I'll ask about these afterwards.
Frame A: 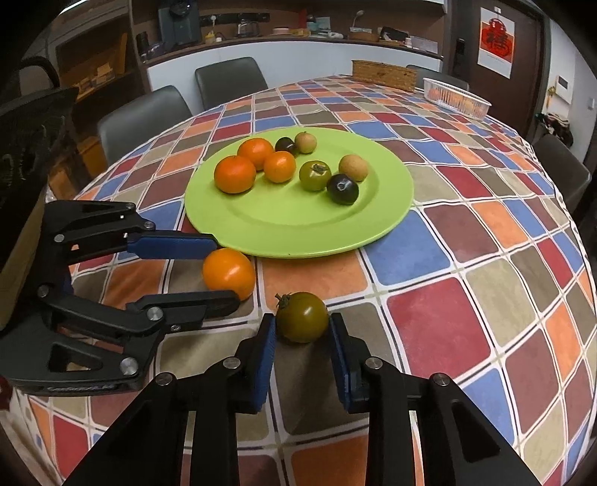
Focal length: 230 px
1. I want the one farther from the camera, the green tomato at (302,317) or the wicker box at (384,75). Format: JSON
{"estimate": "wicker box"}
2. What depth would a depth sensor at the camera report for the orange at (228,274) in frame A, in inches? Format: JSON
{"estimate_in": 5.1}
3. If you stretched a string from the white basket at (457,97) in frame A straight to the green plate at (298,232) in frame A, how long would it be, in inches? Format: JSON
{"estimate_in": 30.6}
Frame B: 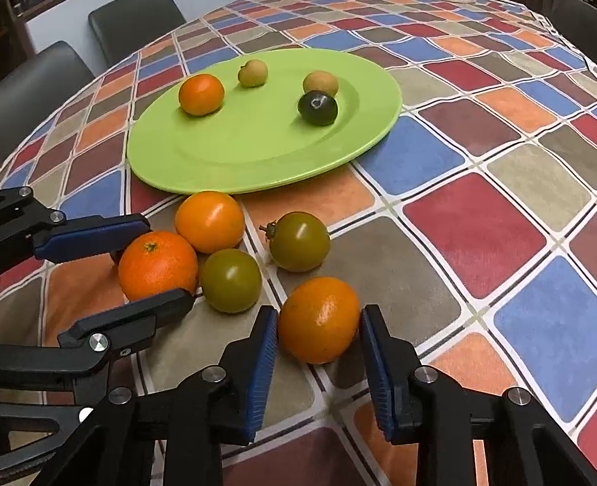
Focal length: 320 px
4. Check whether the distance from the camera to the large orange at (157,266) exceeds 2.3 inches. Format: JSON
{"estimate": true}
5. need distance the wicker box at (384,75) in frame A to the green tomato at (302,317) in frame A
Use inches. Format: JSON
{"estimate_in": 37.6}
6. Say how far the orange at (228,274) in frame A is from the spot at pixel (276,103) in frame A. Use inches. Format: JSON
{"estimate_in": 19.2}
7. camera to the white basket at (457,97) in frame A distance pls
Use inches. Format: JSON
{"estimate_in": 18.9}
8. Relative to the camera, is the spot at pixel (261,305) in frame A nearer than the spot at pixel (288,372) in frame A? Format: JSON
{"estimate": false}
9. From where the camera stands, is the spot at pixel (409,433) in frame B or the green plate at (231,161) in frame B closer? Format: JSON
{"estimate": "spot at pixel (409,433) in frame B"}
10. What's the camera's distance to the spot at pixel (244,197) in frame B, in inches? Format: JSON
{"estimate_in": 7.5}
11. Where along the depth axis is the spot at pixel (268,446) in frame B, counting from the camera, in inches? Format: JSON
{"estimate_in": 4.3}
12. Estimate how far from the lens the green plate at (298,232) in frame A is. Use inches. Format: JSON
{"estimate_in": 6.5}
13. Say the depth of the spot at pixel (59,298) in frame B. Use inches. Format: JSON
{"estimate_in": 6.5}
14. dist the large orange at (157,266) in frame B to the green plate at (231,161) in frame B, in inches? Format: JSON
{"estimate_in": 4.0}
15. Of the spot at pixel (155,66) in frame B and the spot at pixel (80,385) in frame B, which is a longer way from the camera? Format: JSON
{"estimate": "spot at pixel (155,66) in frame B"}
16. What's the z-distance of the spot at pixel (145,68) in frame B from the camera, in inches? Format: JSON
{"estimate_in": 16.3}
